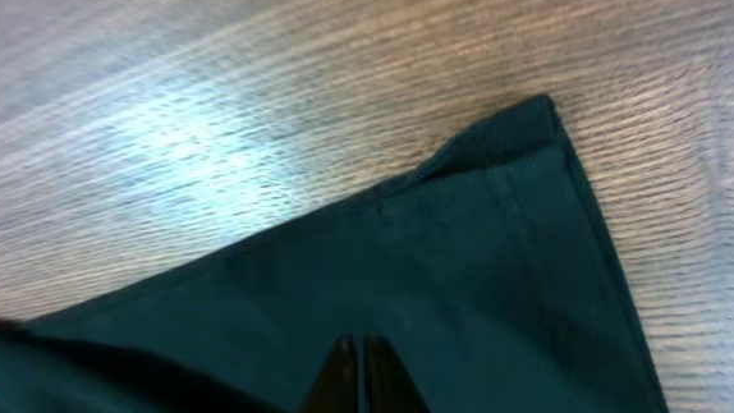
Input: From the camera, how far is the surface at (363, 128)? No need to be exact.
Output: around 12 cm
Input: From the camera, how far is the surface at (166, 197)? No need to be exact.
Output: around 15 cm
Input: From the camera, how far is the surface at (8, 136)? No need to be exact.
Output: around 17 cm
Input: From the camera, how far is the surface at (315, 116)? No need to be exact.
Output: around 13 cm
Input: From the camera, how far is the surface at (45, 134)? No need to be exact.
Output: around 16 cm
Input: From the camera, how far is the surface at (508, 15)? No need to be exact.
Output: around 11 cm
